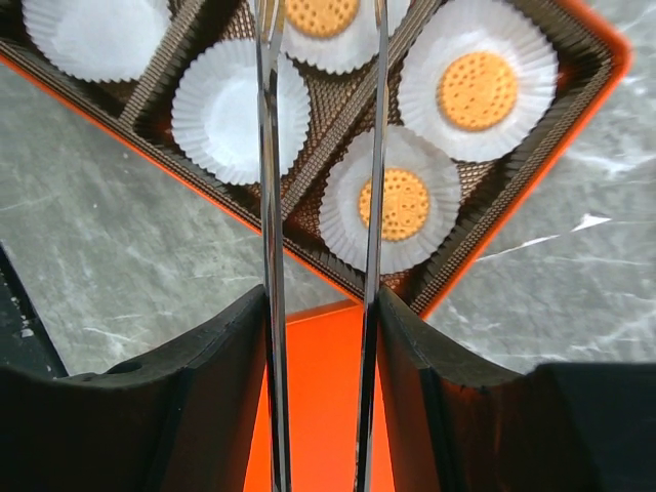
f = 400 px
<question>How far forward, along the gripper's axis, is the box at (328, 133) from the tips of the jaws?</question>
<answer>0.115 m</answer>
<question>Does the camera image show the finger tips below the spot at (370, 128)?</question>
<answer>yes</answer>
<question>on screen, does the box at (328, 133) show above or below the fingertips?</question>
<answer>above</answer>
